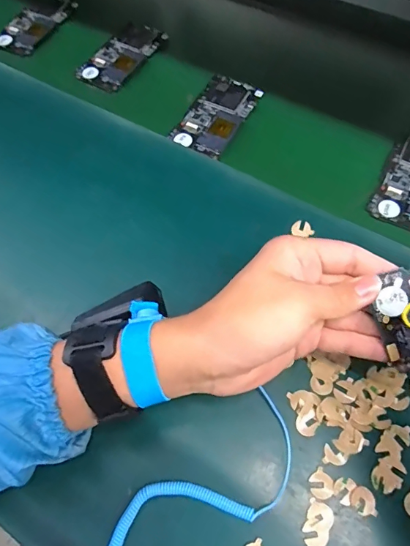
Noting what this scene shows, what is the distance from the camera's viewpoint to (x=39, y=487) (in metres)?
0.305

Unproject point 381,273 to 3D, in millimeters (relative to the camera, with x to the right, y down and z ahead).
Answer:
(116, 0, 270)

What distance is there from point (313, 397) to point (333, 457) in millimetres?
44

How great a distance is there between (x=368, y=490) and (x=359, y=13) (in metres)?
0.716

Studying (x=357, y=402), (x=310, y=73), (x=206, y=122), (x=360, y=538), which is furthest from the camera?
(x=310, y=73)

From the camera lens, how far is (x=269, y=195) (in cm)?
39.9

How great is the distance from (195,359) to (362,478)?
0.524 ft

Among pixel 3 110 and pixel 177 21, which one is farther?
pixel 177 21

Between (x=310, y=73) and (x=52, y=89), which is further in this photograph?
(x=310, y=73)

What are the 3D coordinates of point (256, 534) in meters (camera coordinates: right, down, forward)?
(0.035, 0.178, 0.279)

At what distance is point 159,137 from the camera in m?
0.458

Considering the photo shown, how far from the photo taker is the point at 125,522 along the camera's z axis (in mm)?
285

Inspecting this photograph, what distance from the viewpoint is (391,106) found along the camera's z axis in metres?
0.616

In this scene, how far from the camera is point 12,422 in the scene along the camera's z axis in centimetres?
24.2

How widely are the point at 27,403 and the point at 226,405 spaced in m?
0.144

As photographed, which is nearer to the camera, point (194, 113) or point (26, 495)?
point (26, 495)

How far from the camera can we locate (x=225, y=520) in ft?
0.933

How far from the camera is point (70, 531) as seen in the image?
0.302m

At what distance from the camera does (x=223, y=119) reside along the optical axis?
1.507 ft

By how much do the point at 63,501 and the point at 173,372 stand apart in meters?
0.156

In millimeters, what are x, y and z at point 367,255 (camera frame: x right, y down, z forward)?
(108, -12, 272)

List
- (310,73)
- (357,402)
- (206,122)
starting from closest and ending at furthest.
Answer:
(357,402)
(206,122)
(310,73)

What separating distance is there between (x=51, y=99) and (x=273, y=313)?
393mm
